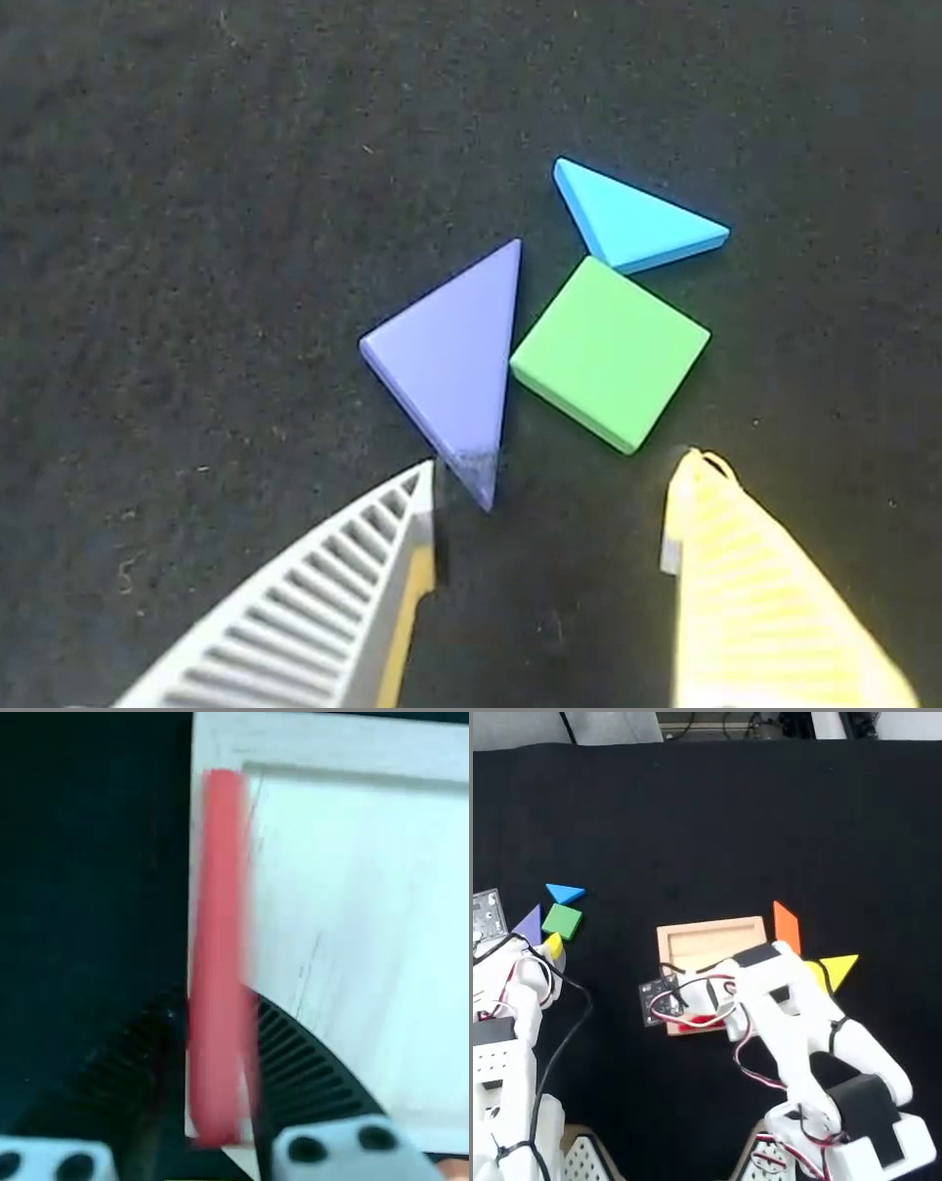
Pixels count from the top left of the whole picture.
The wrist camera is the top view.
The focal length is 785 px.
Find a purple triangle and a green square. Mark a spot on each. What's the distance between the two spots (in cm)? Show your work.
Purple triangle: at (449, 358), depth ≈ 17.6 cm
Green square: at (610, 349), depth ≈ 18.0 cm
Difference across the image ≈ 3.7 cm
Depth difference = 18.0 - 17.6 = 0.4 cm
Straight-line distance = √(difference across the image² + depth difference²) = √(3.7² + 0.4²) = 3.7 cm
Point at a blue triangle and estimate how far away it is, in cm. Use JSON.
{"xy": [635, 218], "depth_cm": 19.5}
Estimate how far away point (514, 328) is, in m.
0.191
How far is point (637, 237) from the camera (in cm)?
19.3
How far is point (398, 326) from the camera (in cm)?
17.8
